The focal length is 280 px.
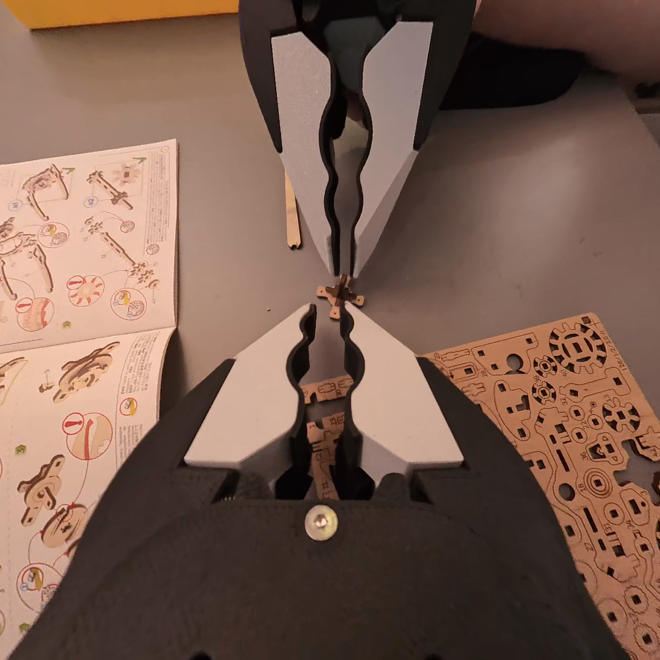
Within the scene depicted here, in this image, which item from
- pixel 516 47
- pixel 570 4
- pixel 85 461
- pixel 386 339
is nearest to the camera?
pixel 386 339

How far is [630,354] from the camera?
6.20 inches

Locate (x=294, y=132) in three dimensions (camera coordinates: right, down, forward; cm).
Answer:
(-1.6, -9.0, 12.6)

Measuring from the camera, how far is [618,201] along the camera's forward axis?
0.188 meters

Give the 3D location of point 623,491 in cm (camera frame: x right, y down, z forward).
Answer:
(14.4, 7.9, 13.5)

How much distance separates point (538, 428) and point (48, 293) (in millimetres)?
299

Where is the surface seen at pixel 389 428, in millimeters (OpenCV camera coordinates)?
(15, 25, 71)

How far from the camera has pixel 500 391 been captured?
152 mm

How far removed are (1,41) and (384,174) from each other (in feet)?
1.328

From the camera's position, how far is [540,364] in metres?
0.155

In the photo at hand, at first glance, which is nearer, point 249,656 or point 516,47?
point 249,656

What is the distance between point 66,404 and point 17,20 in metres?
0.393

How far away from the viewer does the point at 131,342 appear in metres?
0.160

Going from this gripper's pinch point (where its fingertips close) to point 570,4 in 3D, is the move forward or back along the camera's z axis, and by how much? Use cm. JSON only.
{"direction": "forward", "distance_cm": 2.7}

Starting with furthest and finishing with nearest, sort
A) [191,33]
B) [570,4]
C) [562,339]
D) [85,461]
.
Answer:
[191,33]
[570,4]
[562,339]
[85,461]

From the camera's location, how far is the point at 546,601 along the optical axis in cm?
4.2

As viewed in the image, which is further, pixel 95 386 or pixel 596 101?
pixel 596 101

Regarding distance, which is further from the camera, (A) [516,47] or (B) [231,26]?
(B) [231,26]

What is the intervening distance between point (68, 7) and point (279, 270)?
32.3 centimetres

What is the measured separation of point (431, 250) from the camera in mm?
181

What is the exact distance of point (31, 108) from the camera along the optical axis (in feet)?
0.751

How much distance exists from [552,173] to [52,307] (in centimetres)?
34.6

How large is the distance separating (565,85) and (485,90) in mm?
65

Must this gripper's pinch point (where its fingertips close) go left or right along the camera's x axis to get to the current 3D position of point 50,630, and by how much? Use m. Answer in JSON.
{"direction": "left", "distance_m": 0.042}

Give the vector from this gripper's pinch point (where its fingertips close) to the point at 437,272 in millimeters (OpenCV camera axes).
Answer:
(69, -22, 24)

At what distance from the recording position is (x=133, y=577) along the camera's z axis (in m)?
0.044

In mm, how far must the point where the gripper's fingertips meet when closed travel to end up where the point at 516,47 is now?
244
